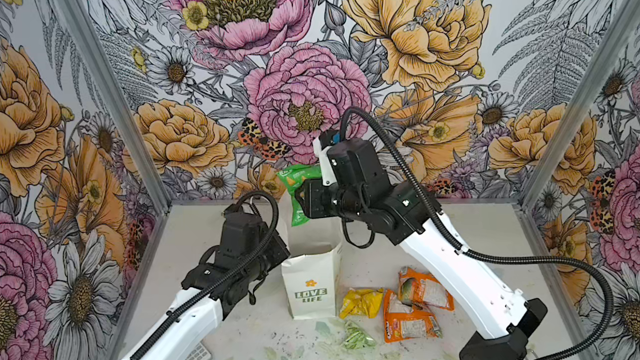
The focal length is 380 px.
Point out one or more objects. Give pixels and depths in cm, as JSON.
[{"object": "white calculator", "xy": [201, 355], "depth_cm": 89.6}, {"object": "yellow snack packet", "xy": [356, 302], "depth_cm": 89.5}, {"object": "small green candy wrapper", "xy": [354, 337], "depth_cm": 89.3}]
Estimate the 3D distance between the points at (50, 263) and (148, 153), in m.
0.464
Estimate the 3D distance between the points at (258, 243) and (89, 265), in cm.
51.6
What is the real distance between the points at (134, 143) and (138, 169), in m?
0.084
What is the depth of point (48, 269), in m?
0.768
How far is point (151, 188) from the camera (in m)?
1.205
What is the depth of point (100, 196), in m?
0.946
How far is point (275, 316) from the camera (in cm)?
98.1
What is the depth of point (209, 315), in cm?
53.5
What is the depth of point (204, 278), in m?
0.590
